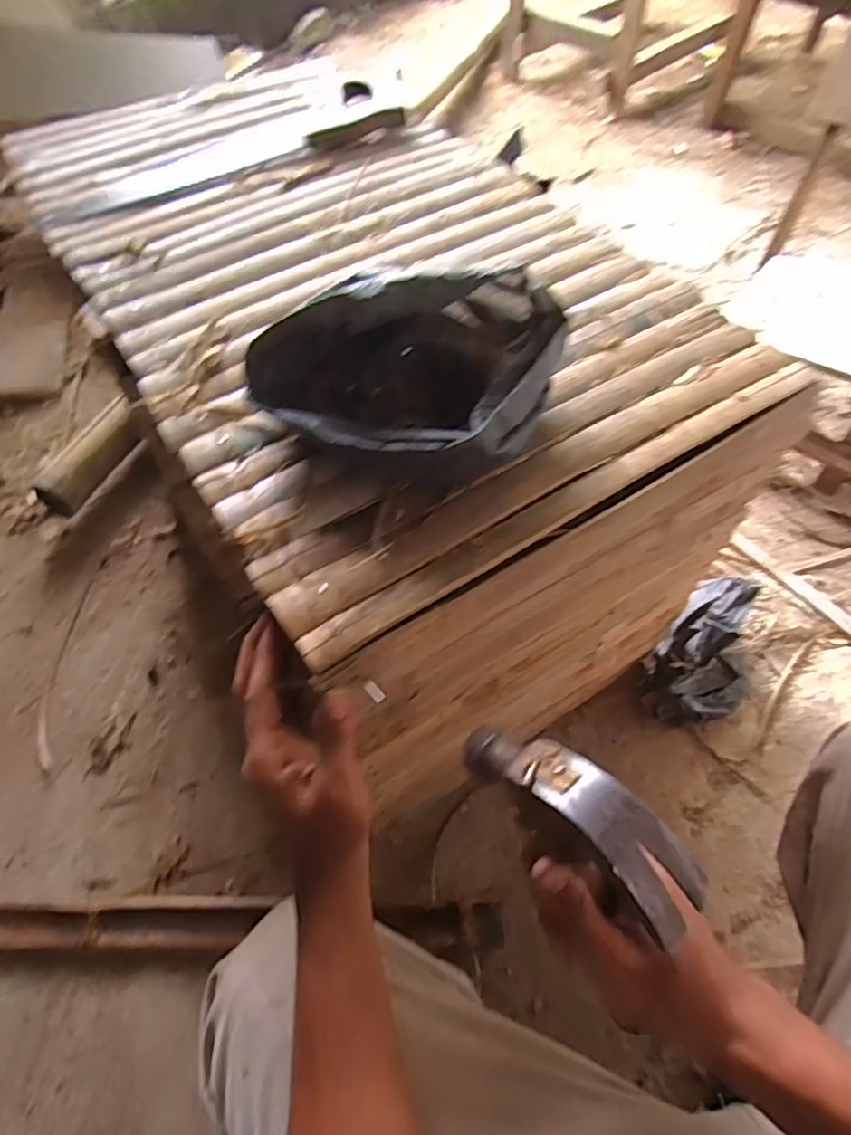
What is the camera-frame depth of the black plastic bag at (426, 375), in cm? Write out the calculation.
Edges: (245, 365), (563, 354)
True span across the view ≈ 20.2 cm
Apparent span = √((563 − 245)² + (365 − 354)²) = 318 px
Focal length ≈ 600 px
Depth = focal length × true span ÷ apparent span = 600 × 20.2 ÷ 318 = 38.1 cm
